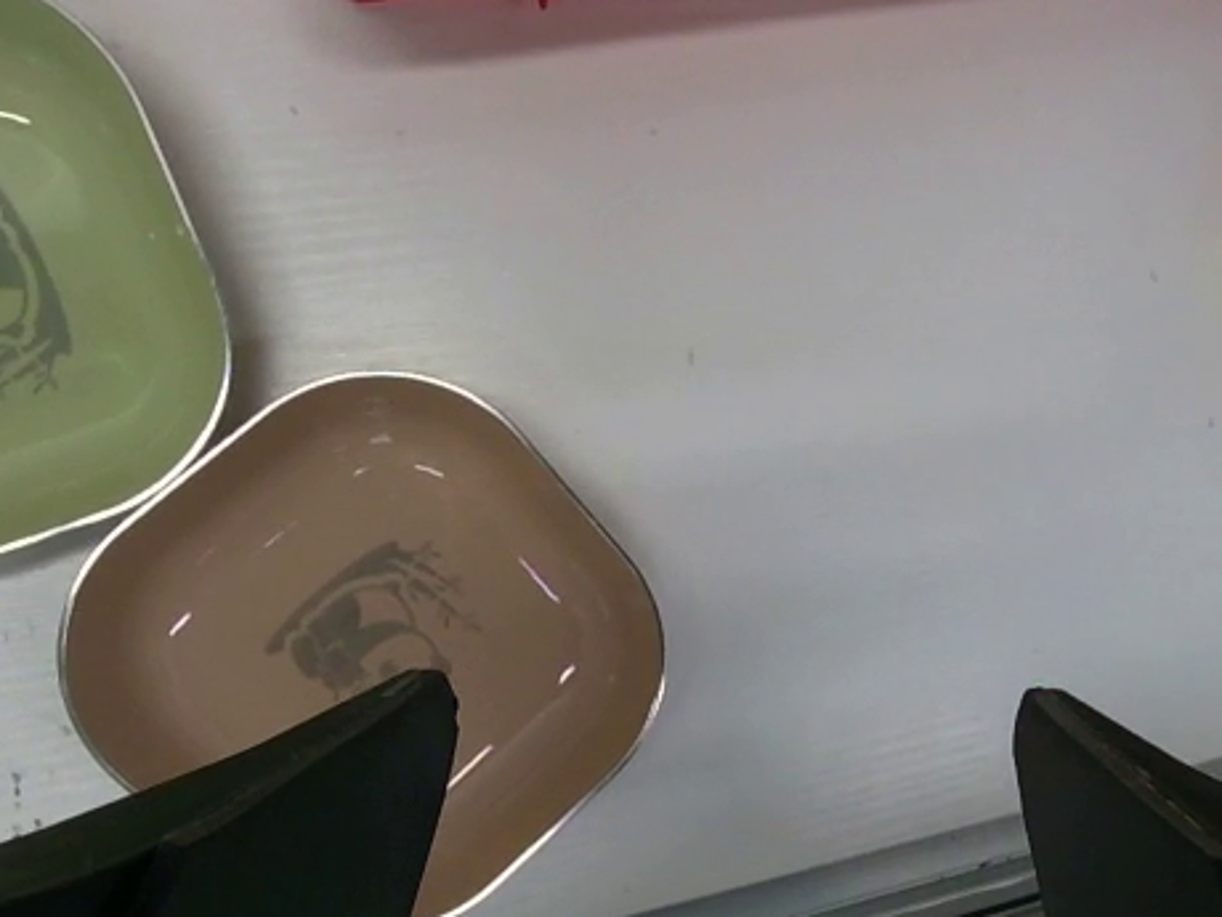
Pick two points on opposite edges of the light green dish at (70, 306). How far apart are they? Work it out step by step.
Physical size: about 12.9 cm
Edge pixels: (74, 25), (74, 524)
Size in the image = 524 - 25 = 499 px
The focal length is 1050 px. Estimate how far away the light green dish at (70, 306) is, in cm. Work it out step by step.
Distance from the camera = focal length * physical size / size in the image = 1050 * 12.9 / 499 = 27.1 cm
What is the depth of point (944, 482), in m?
0.38
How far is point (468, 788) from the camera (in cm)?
33.4
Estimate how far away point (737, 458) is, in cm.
35.5
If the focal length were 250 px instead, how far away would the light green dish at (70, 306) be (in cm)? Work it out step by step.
Distance from the camera = focal length * physical size / size in the image = 250 * 12.9 / 499 = 6.5 cm
